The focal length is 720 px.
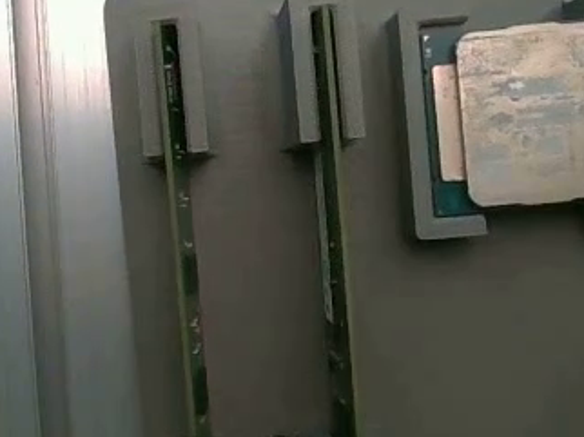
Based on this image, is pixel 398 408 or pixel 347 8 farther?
pixel 398 408

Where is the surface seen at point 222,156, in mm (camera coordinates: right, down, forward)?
(-19, -16, 187)

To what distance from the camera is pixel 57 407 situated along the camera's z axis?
0.191 m

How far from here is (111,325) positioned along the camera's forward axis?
192 millimetres

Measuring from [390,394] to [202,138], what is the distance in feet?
0.281

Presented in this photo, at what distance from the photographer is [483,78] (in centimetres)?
18.0

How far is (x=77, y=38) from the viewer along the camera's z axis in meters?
0.189

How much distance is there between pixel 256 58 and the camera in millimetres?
187

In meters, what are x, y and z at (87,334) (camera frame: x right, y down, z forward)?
(-0.056, 0.032, 0.191)

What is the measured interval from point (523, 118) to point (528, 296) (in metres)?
0.048

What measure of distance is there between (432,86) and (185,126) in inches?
2.44

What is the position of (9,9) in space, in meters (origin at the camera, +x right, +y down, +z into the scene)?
(-0.078, -0.058, 0.188)

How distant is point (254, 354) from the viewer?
18.9 centimetres

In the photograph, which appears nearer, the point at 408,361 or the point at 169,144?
the point at 169,144

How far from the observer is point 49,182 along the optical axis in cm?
19.0

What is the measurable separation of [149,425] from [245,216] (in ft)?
0.203

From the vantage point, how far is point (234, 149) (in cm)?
18.7

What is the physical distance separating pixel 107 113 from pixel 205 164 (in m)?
0.031

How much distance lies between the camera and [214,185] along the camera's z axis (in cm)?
18.7
